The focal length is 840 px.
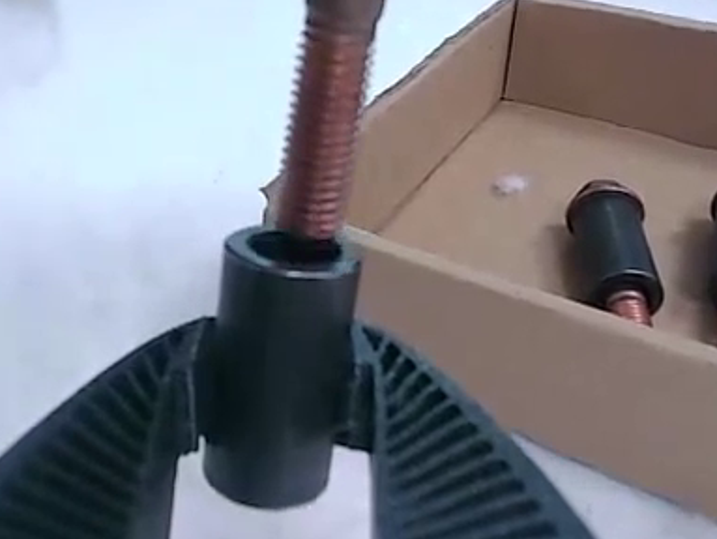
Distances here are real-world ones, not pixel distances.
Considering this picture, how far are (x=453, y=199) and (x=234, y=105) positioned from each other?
11.7 cm

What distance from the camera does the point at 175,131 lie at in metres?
0.322

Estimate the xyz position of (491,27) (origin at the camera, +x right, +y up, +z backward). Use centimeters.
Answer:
(4.4, 8.0, -27.7)

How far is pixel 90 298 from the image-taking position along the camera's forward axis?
24.5 cm

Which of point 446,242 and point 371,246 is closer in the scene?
point 371,246

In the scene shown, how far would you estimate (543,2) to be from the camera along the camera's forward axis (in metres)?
0.283

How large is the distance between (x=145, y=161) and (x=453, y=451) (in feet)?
0.763

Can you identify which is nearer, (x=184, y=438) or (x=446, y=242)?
(x=184, y=438)

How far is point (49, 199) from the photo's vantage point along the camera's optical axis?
0.940 ft

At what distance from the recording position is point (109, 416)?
0.102m

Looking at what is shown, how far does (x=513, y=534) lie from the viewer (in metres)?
0.088

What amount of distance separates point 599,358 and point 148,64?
271mm

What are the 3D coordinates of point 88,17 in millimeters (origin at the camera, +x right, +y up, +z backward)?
(-138, 129, -419)

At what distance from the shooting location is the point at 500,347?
0.181m

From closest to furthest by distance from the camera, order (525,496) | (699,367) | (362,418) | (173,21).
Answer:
1. (525,496)
2. (362,418)
3. (699,367)
4. (173,21)

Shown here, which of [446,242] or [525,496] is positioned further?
[446,242]

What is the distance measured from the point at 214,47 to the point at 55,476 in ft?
1.058

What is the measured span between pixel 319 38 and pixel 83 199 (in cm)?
20.6

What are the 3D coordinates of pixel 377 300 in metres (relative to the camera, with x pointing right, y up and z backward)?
(0.004, -0.007, -0.192)

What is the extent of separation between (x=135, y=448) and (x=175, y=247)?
0.173m

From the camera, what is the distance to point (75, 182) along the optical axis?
29.5cm

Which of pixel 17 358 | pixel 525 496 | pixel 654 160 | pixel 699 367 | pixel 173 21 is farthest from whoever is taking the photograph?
pixel 173 21

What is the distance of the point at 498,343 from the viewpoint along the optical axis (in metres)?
0.180
